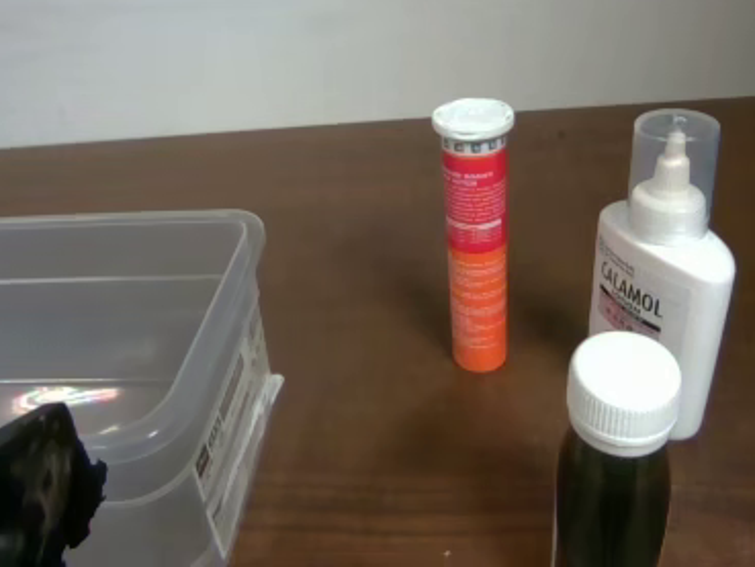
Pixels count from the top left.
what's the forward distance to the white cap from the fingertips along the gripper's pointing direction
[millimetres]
65 mm
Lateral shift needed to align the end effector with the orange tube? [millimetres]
34 mm to the right
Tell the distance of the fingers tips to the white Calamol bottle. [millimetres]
184 mm
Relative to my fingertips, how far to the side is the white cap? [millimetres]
59 mm to the right
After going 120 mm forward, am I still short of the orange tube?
yep
